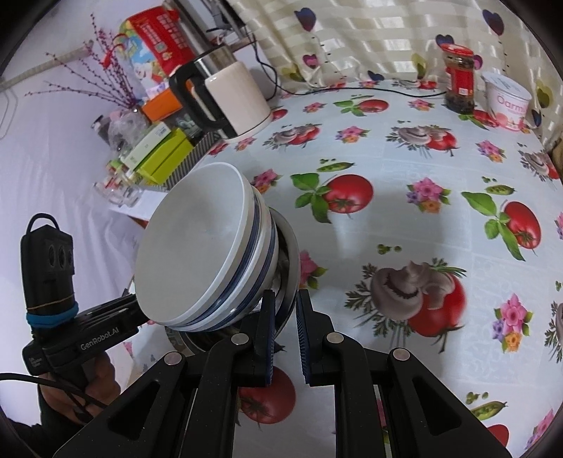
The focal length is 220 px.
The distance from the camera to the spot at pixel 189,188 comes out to 15.1 cm.
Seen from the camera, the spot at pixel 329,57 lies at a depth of 37.4 cm.
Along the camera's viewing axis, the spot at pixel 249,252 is 10.8 cm out.
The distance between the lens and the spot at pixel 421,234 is 19.4 cm.
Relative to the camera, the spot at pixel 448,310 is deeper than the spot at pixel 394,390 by 9.4 cm.
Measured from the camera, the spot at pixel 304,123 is 40.2 cm away.
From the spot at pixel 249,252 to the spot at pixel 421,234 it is 18.5 cm.
